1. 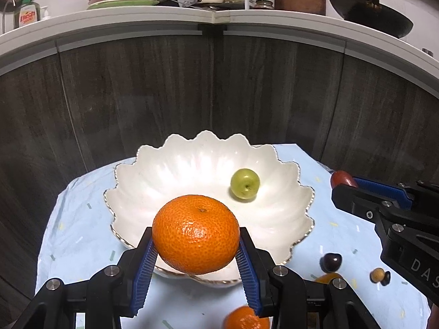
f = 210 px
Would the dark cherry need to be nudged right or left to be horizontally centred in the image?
left
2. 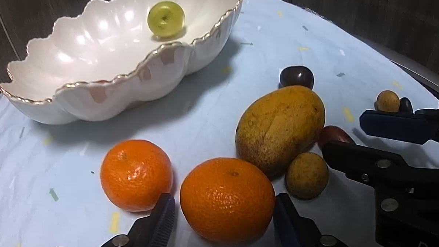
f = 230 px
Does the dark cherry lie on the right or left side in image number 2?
right
